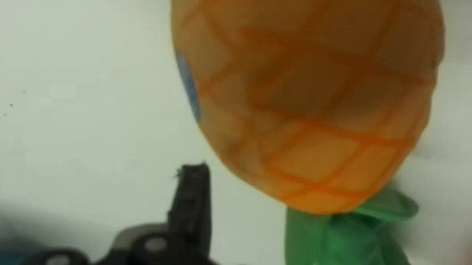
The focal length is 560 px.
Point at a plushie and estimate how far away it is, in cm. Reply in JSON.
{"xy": [309, 48], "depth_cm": 14.2}
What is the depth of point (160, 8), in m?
0.23
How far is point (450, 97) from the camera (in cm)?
22.2
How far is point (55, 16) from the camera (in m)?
0.24
